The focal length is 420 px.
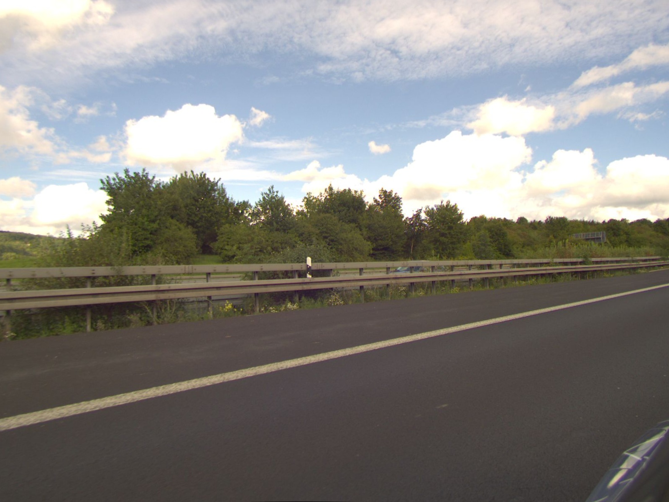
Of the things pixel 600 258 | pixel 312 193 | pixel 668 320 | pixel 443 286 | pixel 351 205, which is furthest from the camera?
pixel 312 193

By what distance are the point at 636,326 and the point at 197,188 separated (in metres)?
40.9

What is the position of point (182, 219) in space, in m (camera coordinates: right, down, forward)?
(-14.75, -2.90, 39.07)

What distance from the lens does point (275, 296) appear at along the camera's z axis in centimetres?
1244

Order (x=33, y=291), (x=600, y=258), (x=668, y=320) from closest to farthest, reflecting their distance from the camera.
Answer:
(x=33, y=291) → (x=668, y=320) → (x=600, y=258)

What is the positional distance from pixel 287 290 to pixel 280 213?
27788 millimetres

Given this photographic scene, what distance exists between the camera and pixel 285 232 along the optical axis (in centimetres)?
3862

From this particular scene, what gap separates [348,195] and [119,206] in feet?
84.1

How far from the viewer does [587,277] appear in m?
23.2

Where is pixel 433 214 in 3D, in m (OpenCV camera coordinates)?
(12.98, -4.65, 56.02)

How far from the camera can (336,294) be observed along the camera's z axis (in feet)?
38.9

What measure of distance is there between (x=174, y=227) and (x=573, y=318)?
94.3ft

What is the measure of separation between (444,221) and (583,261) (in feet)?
96.1

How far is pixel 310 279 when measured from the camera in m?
11.5

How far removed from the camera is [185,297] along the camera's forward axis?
9.76 m

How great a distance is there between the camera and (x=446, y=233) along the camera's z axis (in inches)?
2165

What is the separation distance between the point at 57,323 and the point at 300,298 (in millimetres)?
5860

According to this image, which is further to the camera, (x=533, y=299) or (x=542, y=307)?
(x=533, y=299)

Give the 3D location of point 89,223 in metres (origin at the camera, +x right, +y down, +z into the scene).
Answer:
(-5.53, -0.60, 8.98)

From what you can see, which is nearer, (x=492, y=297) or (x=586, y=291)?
(x=492, y=297)

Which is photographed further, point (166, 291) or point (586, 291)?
point (586, 291)

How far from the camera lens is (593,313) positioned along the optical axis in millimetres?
10058

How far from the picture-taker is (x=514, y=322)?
8.88 metres
